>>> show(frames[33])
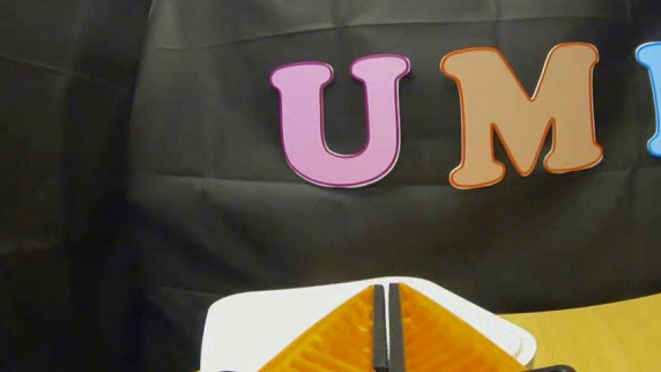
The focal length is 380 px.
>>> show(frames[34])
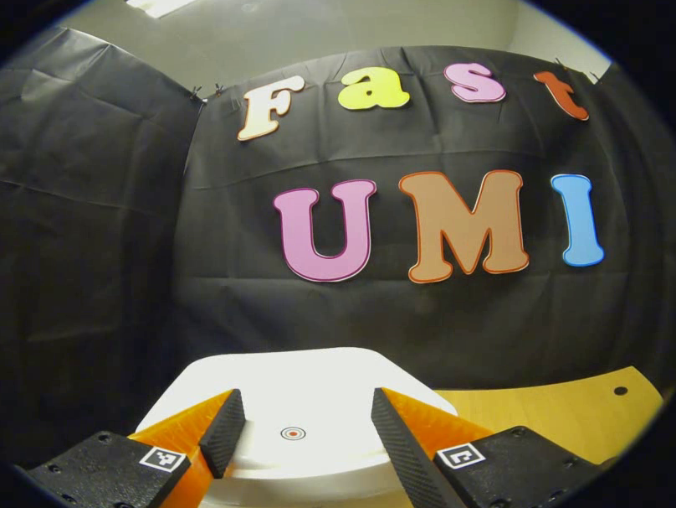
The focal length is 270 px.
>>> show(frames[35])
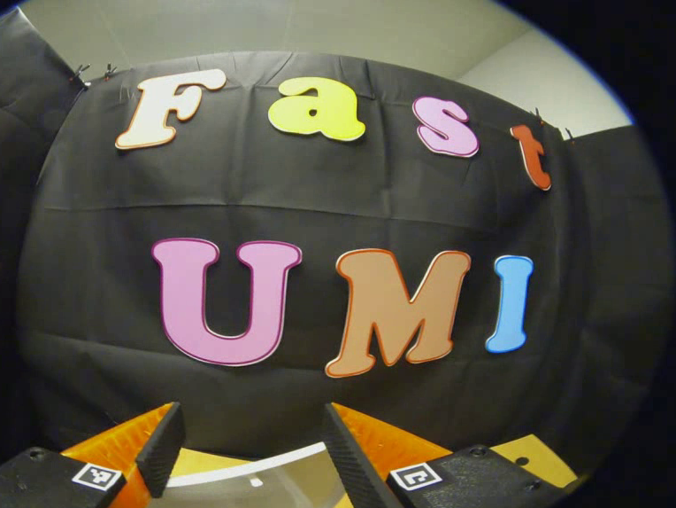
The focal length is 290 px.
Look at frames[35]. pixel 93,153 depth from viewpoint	0.454 meters
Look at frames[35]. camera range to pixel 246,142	0.540 meters
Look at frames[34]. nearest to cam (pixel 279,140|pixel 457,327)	pixel 457,327
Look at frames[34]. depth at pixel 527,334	0.536 meters
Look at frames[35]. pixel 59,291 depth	0.393 meters
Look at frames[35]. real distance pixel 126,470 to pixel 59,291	0.655 meters
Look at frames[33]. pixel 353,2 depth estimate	0.668 meters
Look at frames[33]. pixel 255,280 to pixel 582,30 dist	0.941 meters
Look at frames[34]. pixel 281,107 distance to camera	0.781 meters
